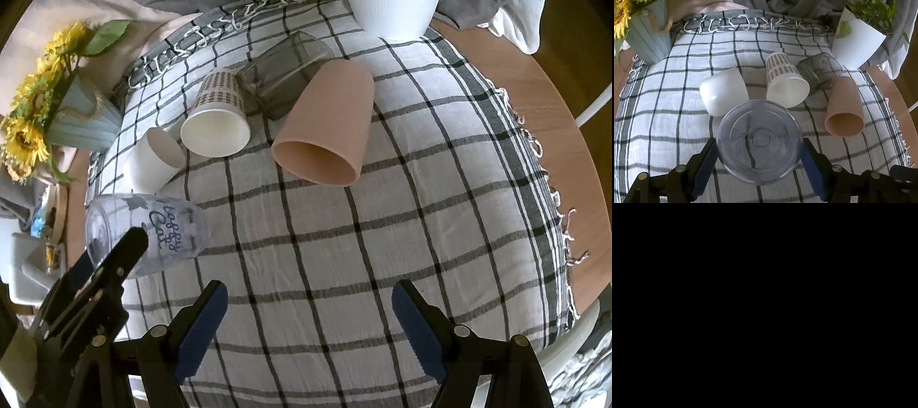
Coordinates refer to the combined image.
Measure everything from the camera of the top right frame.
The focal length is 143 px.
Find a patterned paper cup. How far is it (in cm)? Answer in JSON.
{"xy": [783, 83], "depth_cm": 21.1}
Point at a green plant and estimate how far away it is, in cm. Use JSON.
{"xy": [860, 39], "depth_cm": 26.0}
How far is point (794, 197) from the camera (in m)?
0.177
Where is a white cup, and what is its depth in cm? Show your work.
Pixel: (724, 94)
Endpoints: (703, 103), (744, 81)
Span in the image = sqrt((744 - 703)^2 + (103 - 81)^2) = 47 px
True span: about 6.7 cm
Distance = focal length * true span / span in the image = 143 * 6.7 / 47 = 20.4 cm
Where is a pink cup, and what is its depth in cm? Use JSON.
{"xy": [844, 108], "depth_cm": 19.2}
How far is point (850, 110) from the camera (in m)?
0.186
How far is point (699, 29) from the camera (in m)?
0.364
